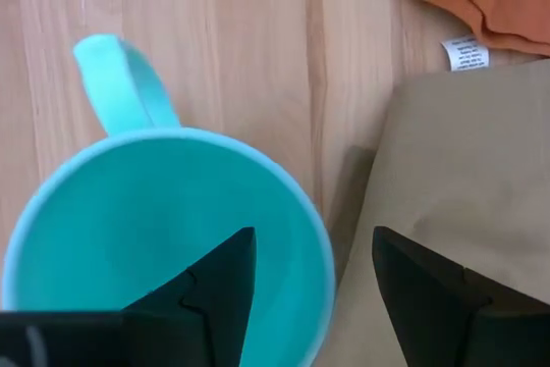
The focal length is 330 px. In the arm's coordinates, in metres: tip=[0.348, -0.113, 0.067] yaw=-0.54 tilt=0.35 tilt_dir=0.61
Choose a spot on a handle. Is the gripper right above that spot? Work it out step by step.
Handle: at (123, 86)
Going straight down, the gripper lands at: (316, 244)
Gap right in the image ~ -0.057 m
Gap up in the image ~ 0.047 m
Image right, in the arm's axes = (cos(yaw), sin(yaw)) = (cos(-0.54), sin(-0.54)) = (0.858, -0.514)
Image up, in the arm's axes = (-sin(yaw), cos(yaw)) = (0.514, 0.858)
Move = gap right * image right + gap up * image up = -0.057 * (0.858, -0.514) + 0.047 * (0.514, 0.858) = (-0.025, 0.070) m
New position = tip + move = (0.348, -0.113) + (-0.025, 0.070) = (0.323, -0.043) m
Length of the move = sqrt((-0.025)**2 + 0.070**2) = 0.074 m
Lined up (within 0.02 m)? 0.074 >= 0.02, so no
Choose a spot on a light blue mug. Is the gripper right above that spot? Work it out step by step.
Light blue mug: at (162, 189)
Going straight down, the gripper lands at: (316, 244)
Gap right in the image ~ -0.055 m
Gap up in the image ~ 0.017 m
Image right, in the arm's axes = (cos(yaw), sin(yaw)) = (cos(-0.54), sin(-0.54)) = (0.858, -0.514)
Image up, in the arm's axes = (-sin(yaw), cos(yaw)) = (0.514, 0.858)
Move = gap right * image right + gap up * image up = -0.055 * (0.858, -0.514) + 0.017 * (0.514, 0.858) = (-0.038, 0.043) m
New position = tip + move = (0.348, -0.113) + (-0.038, 0.043) = (0.310, -0.070) m
Length of the move = sqrt((-0.038)**2 + 0.043**2) = 0.057 m
Lined up (within 0.02 m)? 0.057 >= 0.02, so no
